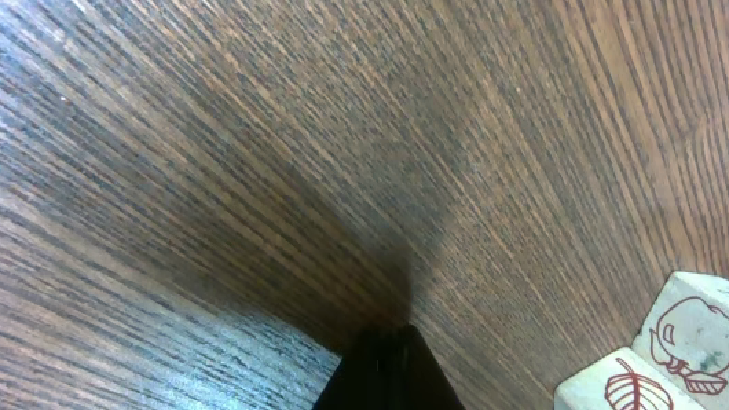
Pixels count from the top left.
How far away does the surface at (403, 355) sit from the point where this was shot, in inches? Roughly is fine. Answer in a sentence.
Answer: The surface at (403, 355) lies at roughly 3 inches from the camera.
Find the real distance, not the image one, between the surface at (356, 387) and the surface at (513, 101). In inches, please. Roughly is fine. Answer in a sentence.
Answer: From the surface at (356, 387) to the surface at (513, 101) it is 2 inches.
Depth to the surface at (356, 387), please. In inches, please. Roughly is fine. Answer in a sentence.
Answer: The distance between the camera and the surface at (356, 387) comes out to 3 inches.
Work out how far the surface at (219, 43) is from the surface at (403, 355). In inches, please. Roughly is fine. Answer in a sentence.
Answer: The estimated distance from the surface at (403, 355) to the surface at (219, 43) is 2 inches.
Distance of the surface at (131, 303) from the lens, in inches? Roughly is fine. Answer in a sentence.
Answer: The surface at (131, 303) lies at roughly 3 inches from the camera.
